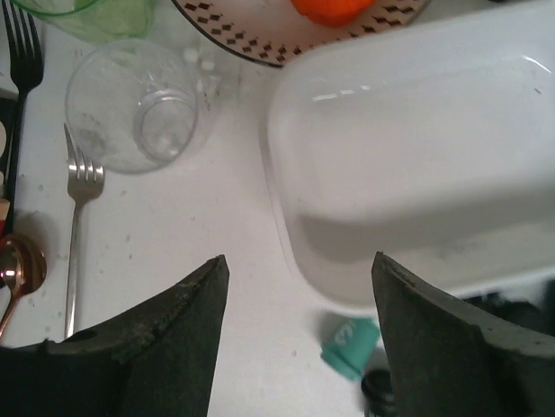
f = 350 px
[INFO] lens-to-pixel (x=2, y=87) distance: 262 millimeters
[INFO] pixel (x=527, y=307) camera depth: 238 millimeters
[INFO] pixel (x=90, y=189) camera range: 268 millimeters
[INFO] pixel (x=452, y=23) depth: 203 millimeters
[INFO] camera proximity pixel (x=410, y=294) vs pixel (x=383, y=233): Pixel (x=410, y=294)
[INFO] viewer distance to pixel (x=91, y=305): 277 millimeters
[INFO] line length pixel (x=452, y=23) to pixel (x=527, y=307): 192 millimeters
